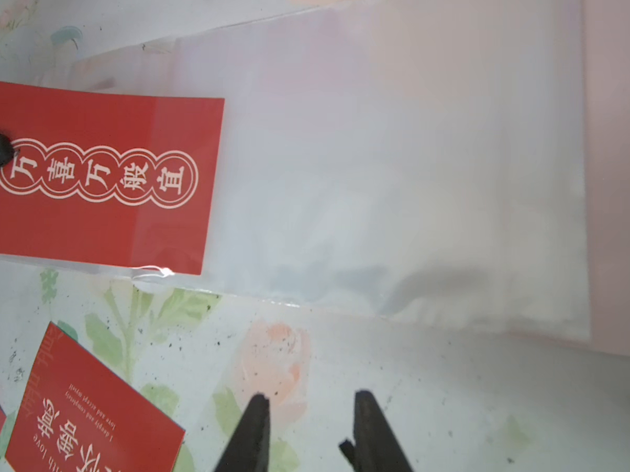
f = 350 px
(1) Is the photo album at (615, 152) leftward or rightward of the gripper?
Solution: right
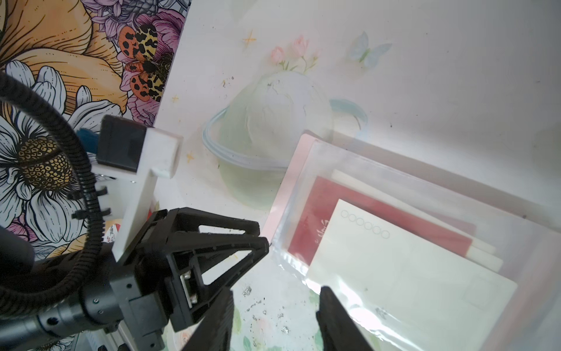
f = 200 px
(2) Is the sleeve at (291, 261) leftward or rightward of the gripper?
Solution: right
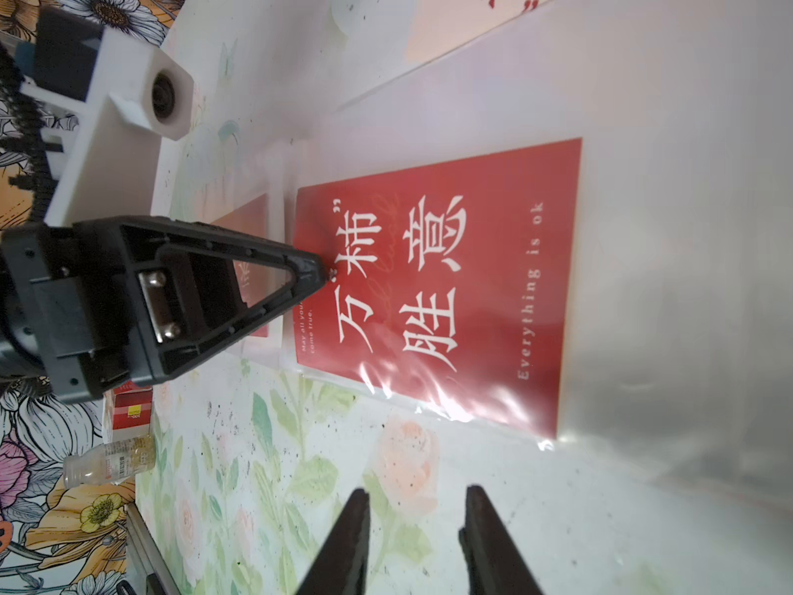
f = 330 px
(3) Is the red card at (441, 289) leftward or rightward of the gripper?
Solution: right
